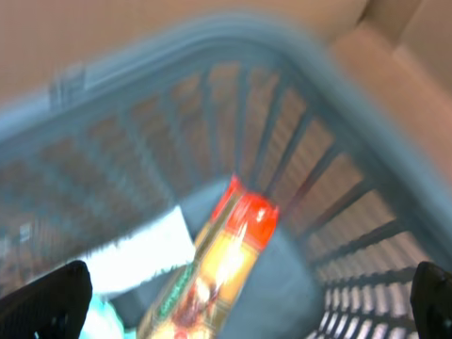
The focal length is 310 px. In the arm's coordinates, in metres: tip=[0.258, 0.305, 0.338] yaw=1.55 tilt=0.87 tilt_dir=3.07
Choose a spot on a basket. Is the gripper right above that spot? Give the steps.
Basket: pixel (223, 99)
Spot straight below the gripper: (231, 296)
Offset right in the image ~ -0.013 m
Offset up in the image ~ 0.166 m
Image right, in the arm's axes = (cos(yaw), sin(yaw)) = (cos(1.55), sin(1.55)) = (0.021, 1.000)
Image up, in the arm's axes = (-sin(yaw), cos(yaw)) = (-1.000, 0.021)
Move = offset right * image right + offset up * image up = -0.013 * (0.021, 1.000) + 0.166 * (-1.000, 0.021) = (-0.166, -0.010) m
Target = tip + move = (0.258, 0.305) + (-0.166, -0.010) = (0.092, 0.295) m
Length of the move = sqrt((-0.166)**2 + (-0.010)**2) = 0.166 m
Lined up (within 0.02 m)? 0.166 >= 0.02, so no
